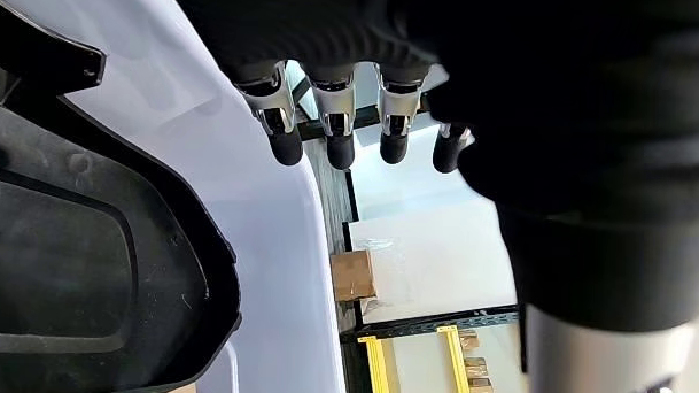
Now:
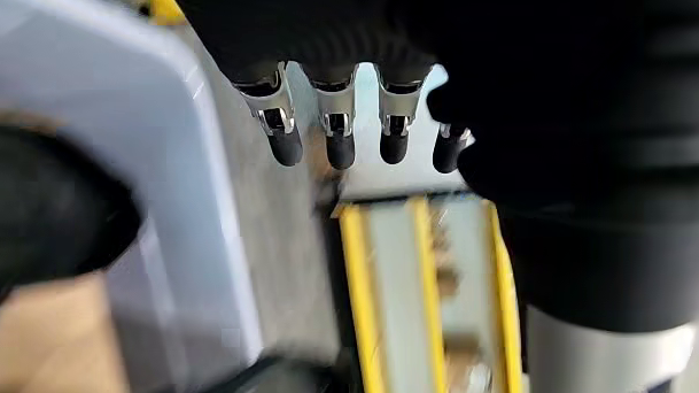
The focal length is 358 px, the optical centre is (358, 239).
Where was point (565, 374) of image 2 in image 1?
on the gripper
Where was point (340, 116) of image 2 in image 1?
on the gripper
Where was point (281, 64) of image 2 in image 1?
on the gripper
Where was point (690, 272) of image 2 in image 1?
on the gripper
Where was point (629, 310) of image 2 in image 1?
on the gripper
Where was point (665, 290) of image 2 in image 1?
on the gripper
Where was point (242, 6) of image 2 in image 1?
on the gripper
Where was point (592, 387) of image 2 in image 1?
on the gripper
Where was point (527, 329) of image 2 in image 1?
on the gripper
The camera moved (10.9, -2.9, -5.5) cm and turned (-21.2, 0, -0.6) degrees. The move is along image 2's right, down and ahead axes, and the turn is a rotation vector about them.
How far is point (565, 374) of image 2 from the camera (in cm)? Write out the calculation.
In image 1: it moves with the camera, so can't triangulate
Depth ≈ 8.0 cm
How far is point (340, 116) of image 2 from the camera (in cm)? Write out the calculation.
In image 1: it moves with the camera, so can't triangulate
Depth ≈ 16.1 cm
